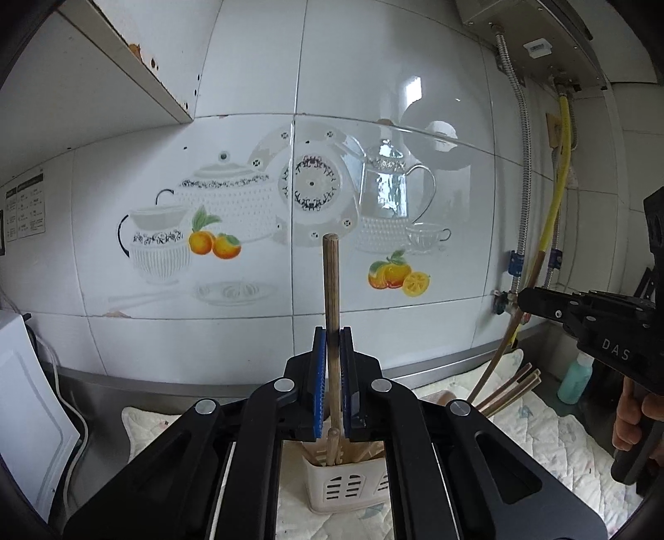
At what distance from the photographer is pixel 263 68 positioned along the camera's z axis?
0.773ft

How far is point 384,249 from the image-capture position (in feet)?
1.092

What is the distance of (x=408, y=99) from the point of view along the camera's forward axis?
0.289 meters

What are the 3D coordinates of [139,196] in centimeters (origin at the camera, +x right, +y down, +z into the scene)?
(-23.8, -8.8, 23.6)

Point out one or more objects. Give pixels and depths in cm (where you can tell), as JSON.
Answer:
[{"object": "wooden chopstick", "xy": [331, 291]}, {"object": "quilted mat", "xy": [540, 428]}, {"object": "utensil holder", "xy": [345, 490]}, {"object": "white tiled wall", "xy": [374, 125], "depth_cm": 28.9}]

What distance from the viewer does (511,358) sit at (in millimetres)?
424

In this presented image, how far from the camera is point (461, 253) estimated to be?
369 mm

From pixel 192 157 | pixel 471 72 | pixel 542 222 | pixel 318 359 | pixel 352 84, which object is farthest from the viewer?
pixel 542 222

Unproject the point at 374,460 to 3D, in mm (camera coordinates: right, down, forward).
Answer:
(38, 181, 190)

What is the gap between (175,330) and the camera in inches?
11.33

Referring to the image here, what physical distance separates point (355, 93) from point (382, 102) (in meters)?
0.037

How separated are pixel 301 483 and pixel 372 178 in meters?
0.428

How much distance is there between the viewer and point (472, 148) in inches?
13.03

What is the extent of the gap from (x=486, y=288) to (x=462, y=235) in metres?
0.122

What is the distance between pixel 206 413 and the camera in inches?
2.33

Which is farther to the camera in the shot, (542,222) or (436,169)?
(542,222)

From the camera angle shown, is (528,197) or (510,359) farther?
(510,359)

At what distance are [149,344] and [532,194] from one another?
0.721 meters
